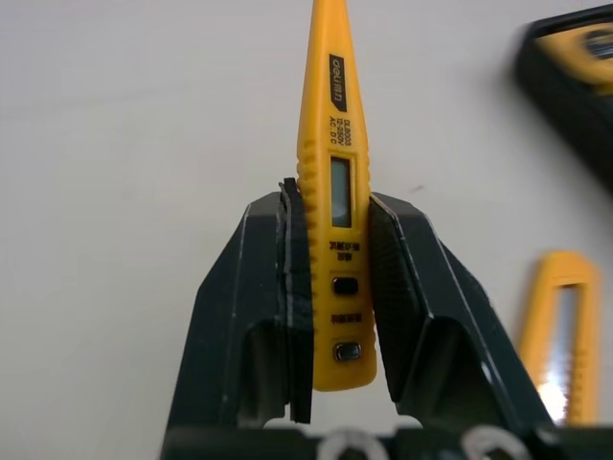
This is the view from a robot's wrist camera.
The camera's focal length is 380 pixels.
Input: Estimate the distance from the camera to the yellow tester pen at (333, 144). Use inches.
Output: ~3.4 in
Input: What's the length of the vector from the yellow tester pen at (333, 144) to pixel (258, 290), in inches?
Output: ~1.6 in
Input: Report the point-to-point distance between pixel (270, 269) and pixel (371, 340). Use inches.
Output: ~1.2 in
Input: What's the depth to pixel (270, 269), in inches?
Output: ~2.5 in
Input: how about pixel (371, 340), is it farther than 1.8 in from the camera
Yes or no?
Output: Yes
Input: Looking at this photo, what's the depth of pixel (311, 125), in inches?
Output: ~3.4 in
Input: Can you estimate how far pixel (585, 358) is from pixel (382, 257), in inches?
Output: ~5.6 in
